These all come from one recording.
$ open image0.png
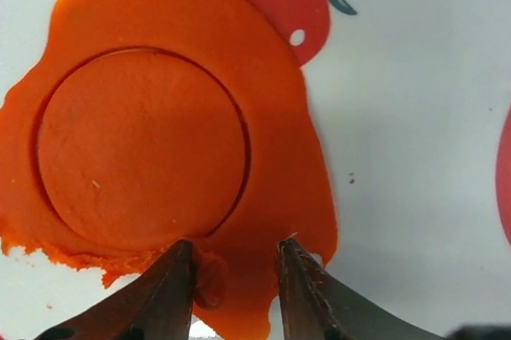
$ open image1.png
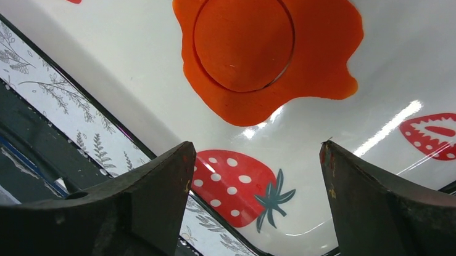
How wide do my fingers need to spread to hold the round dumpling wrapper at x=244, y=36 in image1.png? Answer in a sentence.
I'd estimate 6.3 cm.
